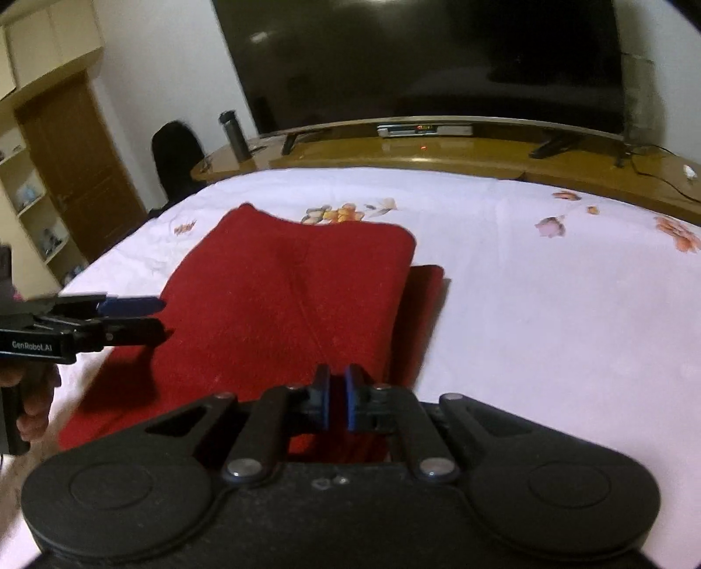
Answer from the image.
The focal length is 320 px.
- Need the farther of the point at (499, 116) and the point at (543, 275) from the camera.
- The point at (499, 116), I'd say.
- which is nearer, the point at (354, 203) or the point at (463, 298)
- The point at (463, 298) is closer to the camera.
- Work out how far the point at (433, 289) is from the camera's viewpoint. Report lengths in mm.
- 241 millimeters, roughly.
- Calculate the distance from the point at (499, 116) to the point at (463, 298). Report lengths in mm.
- It's about 675 millimeters.
- Which of the point at (197, 65) or the point at (84, 202) is the shorter distance from the camera?
- Closer: the point at (197, 65)
